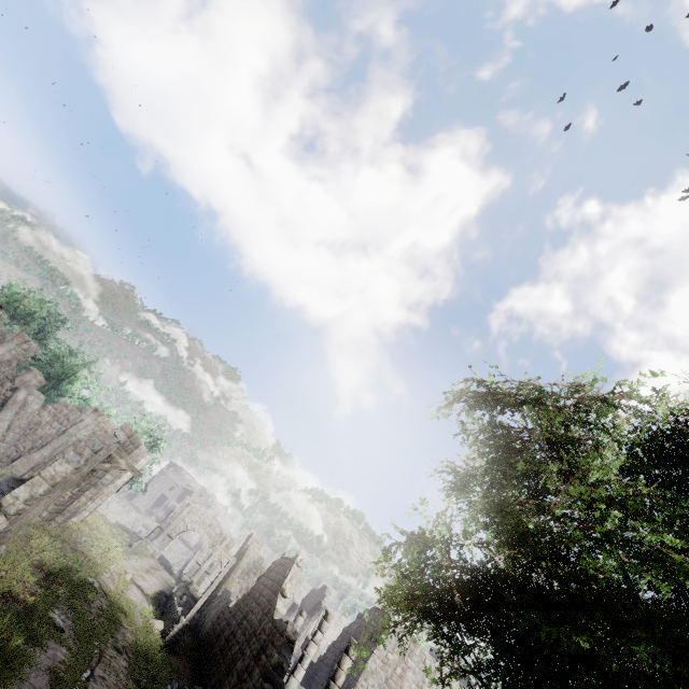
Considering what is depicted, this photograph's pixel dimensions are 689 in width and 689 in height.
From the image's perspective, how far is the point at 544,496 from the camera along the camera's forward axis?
7086 millimetres

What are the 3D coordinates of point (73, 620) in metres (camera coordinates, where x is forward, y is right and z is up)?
(12.37, -9.72, -9.91)

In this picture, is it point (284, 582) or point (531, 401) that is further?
point (284, 582)

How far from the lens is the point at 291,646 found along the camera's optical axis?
13.8m

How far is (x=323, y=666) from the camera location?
1051 inches

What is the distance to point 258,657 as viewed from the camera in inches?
560

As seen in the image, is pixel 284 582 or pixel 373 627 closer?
pixel 284 582

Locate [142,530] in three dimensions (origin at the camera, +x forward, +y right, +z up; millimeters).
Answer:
(56312, -32996, -30356)

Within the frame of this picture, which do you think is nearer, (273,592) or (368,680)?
(273,592)

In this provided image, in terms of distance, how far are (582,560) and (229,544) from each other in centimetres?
4275

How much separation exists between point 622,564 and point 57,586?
19044 millimetres

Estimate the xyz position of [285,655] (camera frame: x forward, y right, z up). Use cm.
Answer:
(1330, -226, -1199)

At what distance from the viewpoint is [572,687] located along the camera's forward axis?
453 centimetres

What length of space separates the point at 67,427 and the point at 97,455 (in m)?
19.3

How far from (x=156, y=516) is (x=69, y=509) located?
200 ft

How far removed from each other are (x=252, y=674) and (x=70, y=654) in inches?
266

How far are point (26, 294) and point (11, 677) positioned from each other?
38.8 metres

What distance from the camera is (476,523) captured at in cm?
622

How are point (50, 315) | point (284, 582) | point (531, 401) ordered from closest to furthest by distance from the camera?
point (531, 401) < point (284, 582) < point (50, 315)

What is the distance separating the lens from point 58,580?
1409cm

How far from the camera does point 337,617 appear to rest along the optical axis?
2552 inches

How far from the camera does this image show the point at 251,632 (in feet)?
54.2

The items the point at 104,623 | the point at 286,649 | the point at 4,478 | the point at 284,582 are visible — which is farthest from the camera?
the point at 4,478
